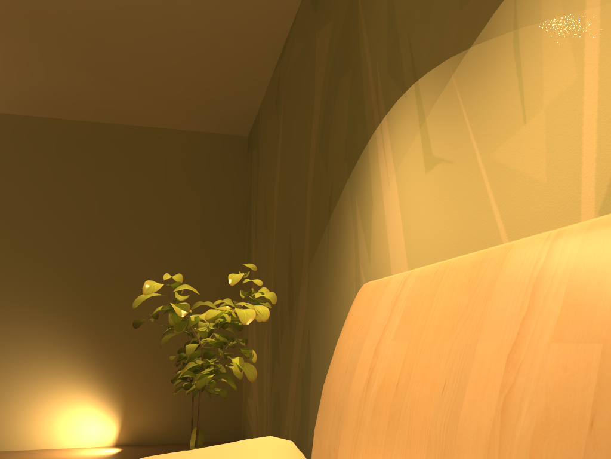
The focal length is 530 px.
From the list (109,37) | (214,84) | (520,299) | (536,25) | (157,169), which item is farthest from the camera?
(157,169)

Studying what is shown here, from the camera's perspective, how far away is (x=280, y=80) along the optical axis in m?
3.11

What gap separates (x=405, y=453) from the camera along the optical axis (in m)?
0.84

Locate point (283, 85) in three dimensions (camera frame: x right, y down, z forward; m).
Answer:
(-0.13, -0.82, 3.01)

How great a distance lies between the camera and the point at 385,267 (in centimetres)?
143

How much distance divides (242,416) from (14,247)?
2.06 metres

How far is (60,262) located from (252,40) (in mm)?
2170

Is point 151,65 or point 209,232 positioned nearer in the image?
point 151,65

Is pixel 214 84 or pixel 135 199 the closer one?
pixel 214 84

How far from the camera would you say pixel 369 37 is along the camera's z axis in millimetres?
1647

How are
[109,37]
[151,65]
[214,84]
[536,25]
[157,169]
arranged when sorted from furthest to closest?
[157,169] > [214,84] > [151,65] > [109,37] > [536,25]

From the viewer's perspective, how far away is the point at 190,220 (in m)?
4.17

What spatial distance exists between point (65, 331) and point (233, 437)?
145 centimetres

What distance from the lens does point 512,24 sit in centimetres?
93

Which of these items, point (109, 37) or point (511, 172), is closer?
point (511, 172)

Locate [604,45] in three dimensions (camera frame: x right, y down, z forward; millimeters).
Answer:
(407, -250, 722)

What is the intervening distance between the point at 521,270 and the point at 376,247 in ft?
2.53

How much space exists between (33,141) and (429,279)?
12.6 ft

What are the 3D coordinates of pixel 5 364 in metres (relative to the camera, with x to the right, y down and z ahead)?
(-2.08, 0.93, 3.66)

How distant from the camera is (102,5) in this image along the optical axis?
2688 millimetres

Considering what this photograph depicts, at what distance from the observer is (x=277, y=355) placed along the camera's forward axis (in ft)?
9.08

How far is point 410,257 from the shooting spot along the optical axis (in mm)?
1276

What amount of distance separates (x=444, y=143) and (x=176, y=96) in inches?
115
